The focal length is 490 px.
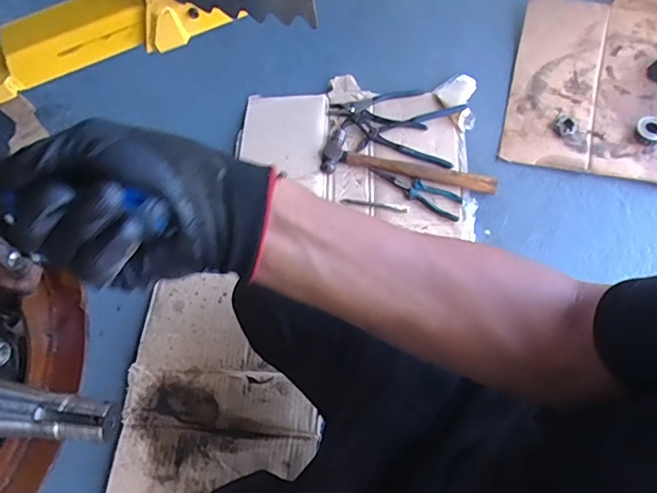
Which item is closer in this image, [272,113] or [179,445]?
[179,445]

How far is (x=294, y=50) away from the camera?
111.4cm

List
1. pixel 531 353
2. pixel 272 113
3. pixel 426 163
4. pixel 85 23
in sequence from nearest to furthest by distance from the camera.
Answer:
pixel 531 353 < pixel 85 23 < pixel 426 163 < pixel 272 113

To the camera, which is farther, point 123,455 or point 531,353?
point 123,455

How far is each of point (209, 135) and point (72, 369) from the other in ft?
2.674

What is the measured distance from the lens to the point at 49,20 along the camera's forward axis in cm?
69.0

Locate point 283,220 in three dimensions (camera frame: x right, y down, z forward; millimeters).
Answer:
(-25, -15, 288)

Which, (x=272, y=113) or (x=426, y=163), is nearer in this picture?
(x=426, y=163)

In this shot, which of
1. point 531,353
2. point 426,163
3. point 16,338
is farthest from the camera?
point 426,163

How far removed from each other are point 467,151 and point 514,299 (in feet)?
2.390

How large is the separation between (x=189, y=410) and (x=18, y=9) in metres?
1.072

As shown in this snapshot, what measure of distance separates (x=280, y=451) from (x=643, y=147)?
2.995ft

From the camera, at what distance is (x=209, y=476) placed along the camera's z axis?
841 millimetres

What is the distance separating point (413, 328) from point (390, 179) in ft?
2.227

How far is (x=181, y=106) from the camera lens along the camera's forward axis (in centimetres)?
114.8

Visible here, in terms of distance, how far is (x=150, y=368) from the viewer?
88.2 cm

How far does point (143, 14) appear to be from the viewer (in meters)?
0.691

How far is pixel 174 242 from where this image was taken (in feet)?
0.891

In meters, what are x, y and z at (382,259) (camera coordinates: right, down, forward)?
(0.034, 0.008, 0.307)

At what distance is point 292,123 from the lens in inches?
41.18

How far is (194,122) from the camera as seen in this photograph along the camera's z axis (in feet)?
3.881

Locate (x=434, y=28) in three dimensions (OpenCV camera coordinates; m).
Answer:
(0.251, -0.513, 1.148)

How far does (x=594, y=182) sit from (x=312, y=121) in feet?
1.914
